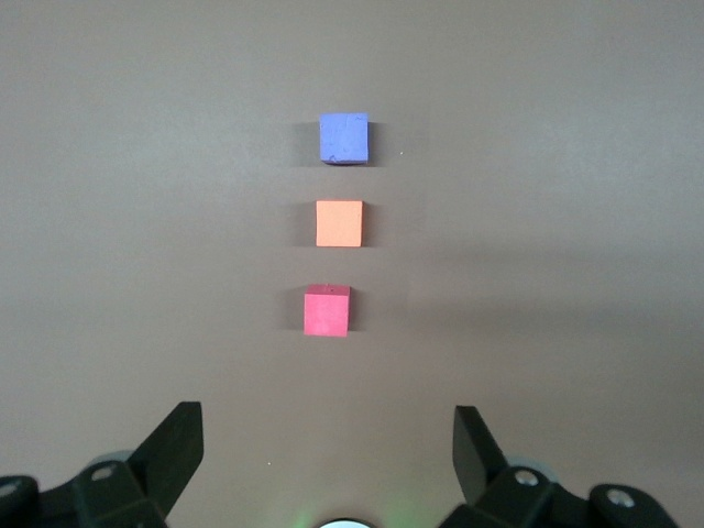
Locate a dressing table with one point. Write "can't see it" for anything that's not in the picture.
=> can't see it
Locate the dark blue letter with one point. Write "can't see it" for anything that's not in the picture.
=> can't see it
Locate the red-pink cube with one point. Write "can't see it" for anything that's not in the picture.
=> (327, 311)
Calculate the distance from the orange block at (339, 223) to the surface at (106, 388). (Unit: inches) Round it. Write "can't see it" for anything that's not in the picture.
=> 19
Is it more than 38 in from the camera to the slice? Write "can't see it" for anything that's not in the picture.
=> can't see it
